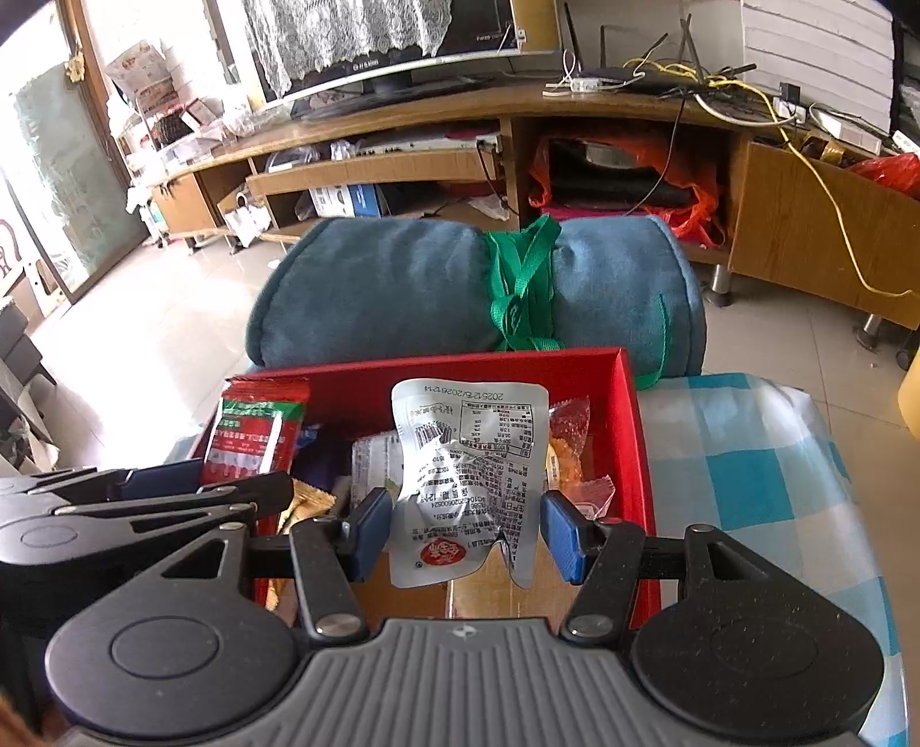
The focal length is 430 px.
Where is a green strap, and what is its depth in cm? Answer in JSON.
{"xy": [521, 287], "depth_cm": 29.6}
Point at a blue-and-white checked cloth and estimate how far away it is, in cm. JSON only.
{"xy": [748, 459], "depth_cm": 23.9}
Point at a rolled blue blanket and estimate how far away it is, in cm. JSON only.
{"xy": [403, 287], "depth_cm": 31.3}
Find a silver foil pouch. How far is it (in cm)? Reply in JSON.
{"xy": [469, 459], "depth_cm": 14.2}
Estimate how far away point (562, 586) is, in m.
0.148
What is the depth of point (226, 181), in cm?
116.9
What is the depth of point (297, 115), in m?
1.063
